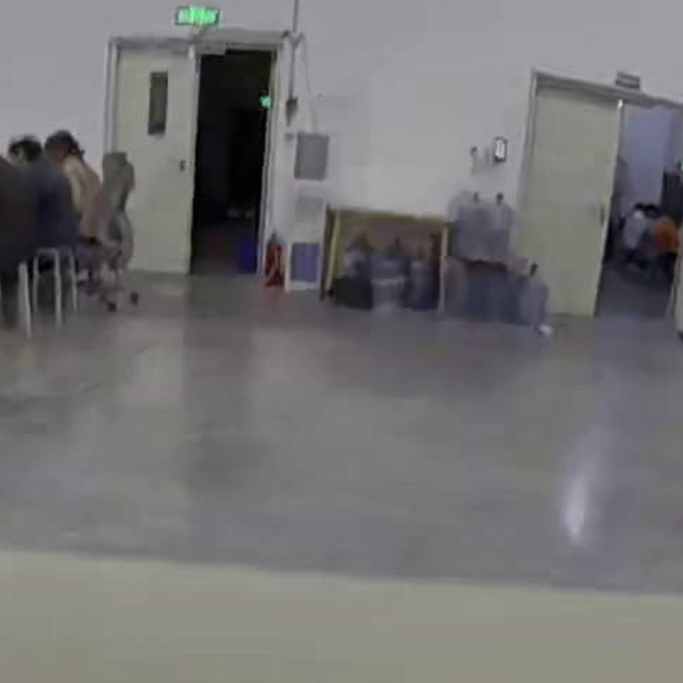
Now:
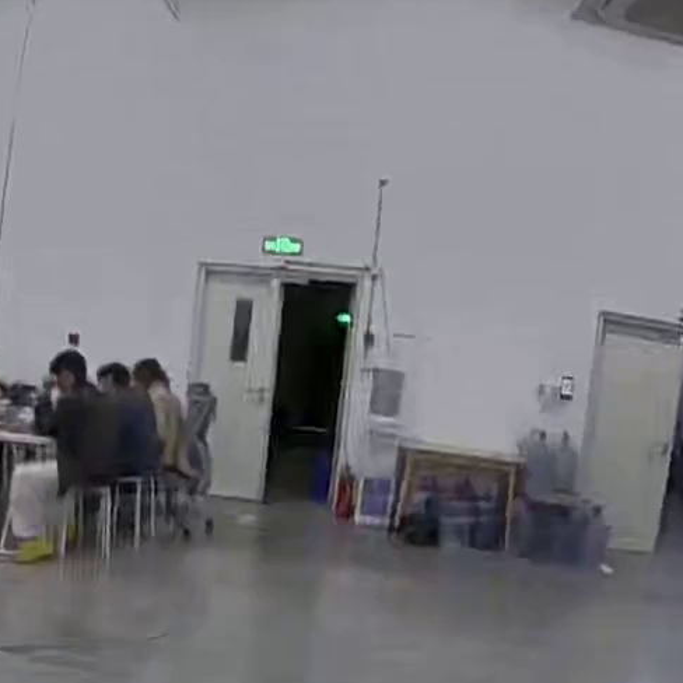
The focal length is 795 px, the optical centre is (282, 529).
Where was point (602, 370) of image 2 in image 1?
[536, 132]
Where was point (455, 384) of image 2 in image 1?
[383, 149]
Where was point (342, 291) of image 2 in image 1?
[261, 61]
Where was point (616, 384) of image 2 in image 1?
[551, 146]
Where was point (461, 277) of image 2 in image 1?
[386, 41]
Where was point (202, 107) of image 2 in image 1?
out of view
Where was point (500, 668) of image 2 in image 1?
[439, 414]
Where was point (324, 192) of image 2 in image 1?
out of view
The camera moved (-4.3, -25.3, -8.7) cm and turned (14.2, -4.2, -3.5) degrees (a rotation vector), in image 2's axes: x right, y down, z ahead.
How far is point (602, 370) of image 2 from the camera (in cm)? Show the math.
Same point in image 1: (536, 132)
Lens distortion: too large to triangulate
Depth: about 665.6 cm
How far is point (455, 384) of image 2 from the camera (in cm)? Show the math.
Same point in image 1: (383, 149)
Lens distortion: too large to triangulate
Depth: about 678.8 cm
